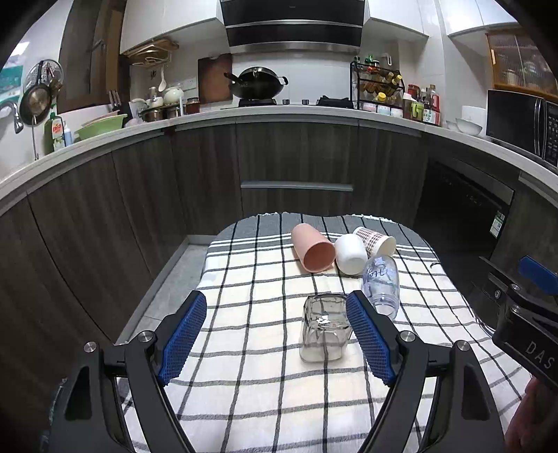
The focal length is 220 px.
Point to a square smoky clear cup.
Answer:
(324, 330)

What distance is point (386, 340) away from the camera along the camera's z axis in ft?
0.224

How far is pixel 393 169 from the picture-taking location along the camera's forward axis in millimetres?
999

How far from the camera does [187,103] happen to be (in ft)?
4.170

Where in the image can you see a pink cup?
[312, 252]

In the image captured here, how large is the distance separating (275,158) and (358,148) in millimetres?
425

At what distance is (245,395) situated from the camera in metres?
0.215

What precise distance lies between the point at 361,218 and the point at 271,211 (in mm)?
630

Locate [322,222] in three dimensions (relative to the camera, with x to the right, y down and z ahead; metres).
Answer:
(0.128, -0.012, 0.624)

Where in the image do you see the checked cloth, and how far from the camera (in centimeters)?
[265,380], 23.7 centimeters

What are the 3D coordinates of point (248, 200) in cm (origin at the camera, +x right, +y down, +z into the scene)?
(-16.7, -14.6, 117.3)

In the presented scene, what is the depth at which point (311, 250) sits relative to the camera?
1.515 ft

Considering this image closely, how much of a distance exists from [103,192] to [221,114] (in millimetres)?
652

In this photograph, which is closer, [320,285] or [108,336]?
[320,285]

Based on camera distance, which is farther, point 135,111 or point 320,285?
point 135,111

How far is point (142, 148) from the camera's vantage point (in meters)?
0.799

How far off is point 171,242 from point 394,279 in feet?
3.751

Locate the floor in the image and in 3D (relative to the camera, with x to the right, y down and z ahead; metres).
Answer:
(163,293), at (-0.619, 0.353, 0.991)

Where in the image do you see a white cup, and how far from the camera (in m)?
(350, 253), 0.403 m

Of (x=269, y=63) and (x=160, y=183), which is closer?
(x=160, y=183)

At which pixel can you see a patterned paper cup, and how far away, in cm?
(376,241), 43.4 cm

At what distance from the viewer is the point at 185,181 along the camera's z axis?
3.752ft

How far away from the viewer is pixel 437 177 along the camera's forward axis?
0.833 meters
